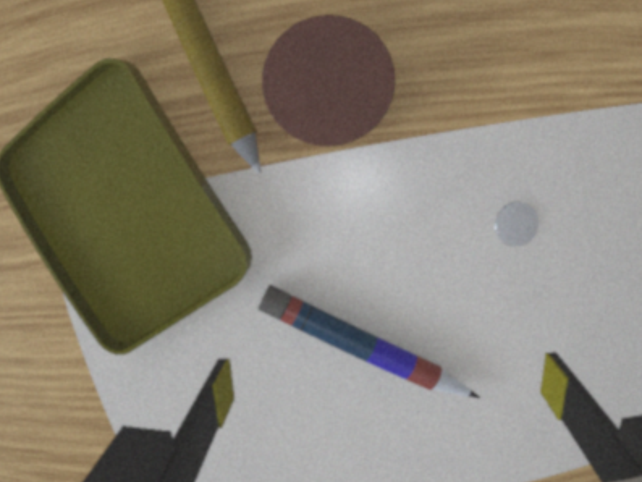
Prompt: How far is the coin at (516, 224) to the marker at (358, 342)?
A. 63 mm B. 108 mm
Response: B.

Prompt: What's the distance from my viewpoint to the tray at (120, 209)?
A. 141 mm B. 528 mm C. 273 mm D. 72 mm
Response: C.

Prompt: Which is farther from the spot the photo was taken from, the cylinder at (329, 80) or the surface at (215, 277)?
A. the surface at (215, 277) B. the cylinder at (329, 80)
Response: A.

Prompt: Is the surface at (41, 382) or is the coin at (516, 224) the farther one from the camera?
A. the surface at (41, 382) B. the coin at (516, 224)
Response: A.

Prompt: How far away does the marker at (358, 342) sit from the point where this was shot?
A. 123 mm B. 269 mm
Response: B.

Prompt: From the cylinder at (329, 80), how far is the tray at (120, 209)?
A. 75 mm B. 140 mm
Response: B.

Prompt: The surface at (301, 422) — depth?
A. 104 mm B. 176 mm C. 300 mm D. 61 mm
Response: C.

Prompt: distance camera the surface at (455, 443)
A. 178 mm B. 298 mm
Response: B.

